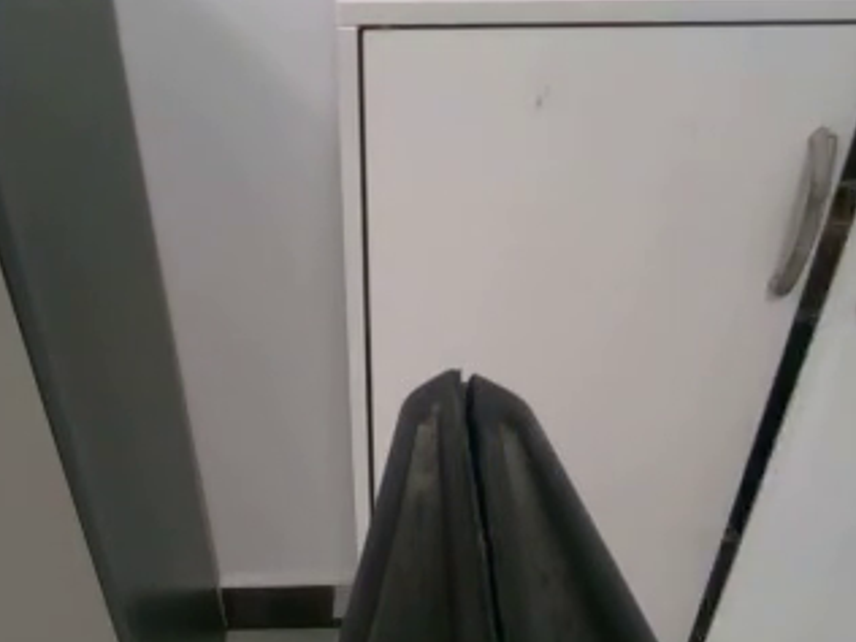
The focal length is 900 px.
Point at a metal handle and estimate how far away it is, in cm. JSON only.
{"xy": [819, 147], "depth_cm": 42.5}
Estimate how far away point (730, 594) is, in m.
0.646
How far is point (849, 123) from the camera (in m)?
0.422
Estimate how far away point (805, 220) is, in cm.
44.9
